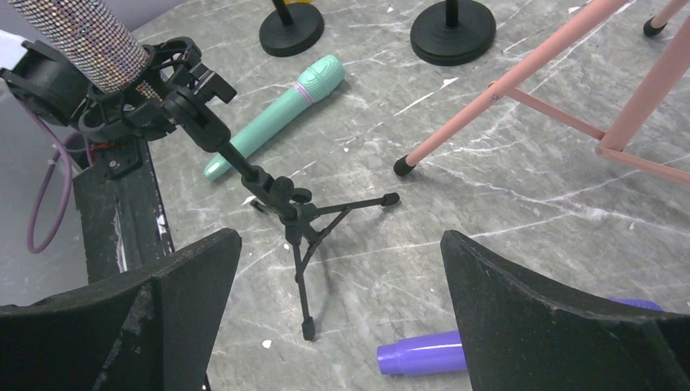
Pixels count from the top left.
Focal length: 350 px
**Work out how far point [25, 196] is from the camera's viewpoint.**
554 mm

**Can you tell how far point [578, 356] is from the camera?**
60 mm

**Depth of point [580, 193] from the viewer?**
364 mm

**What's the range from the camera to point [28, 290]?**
472 mm

